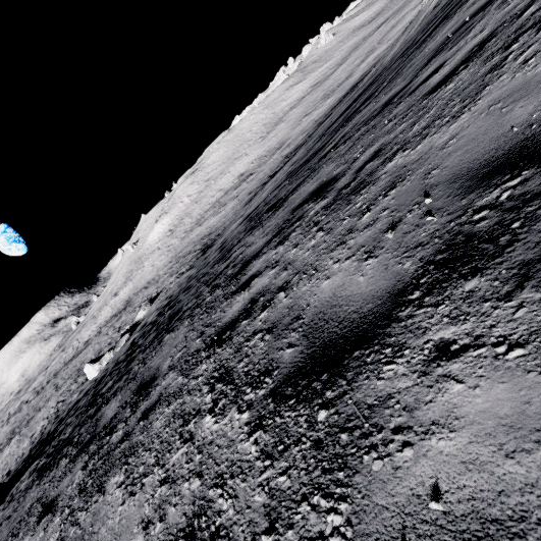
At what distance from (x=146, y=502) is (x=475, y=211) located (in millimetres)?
2803

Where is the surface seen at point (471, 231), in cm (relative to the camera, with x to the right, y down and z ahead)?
(98, -19, 157)

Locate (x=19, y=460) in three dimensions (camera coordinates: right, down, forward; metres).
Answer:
(-18.44, 13.90, 24.69)

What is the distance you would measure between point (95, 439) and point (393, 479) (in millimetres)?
5823

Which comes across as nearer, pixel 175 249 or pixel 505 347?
pixel 505 347

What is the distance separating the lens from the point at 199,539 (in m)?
1.61

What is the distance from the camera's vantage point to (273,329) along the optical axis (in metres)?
2.69

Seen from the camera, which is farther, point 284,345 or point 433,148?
point 433,148

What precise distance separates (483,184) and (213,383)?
2.51 m

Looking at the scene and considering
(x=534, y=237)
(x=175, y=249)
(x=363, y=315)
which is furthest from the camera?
(x=175, y=249)

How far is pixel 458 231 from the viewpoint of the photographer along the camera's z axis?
5.40ft

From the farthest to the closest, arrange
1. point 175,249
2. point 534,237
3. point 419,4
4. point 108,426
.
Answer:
point 175,249, point 419,4, point 108,426, point 534,237

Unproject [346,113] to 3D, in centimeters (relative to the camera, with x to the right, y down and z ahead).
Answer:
(273, -560, 1139)

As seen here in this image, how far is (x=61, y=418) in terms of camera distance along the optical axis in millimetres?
21006

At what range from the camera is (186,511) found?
1.86 metres

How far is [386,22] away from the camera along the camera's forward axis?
4953cm

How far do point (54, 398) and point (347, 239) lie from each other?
45185 mm

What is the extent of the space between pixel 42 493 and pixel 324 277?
6.38 metres

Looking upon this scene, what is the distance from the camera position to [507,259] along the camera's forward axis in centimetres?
128

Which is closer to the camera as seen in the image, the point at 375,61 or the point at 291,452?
the point at 291,452

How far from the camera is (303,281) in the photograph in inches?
115

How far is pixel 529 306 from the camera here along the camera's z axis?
3.55 feet

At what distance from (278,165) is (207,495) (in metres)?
33.2
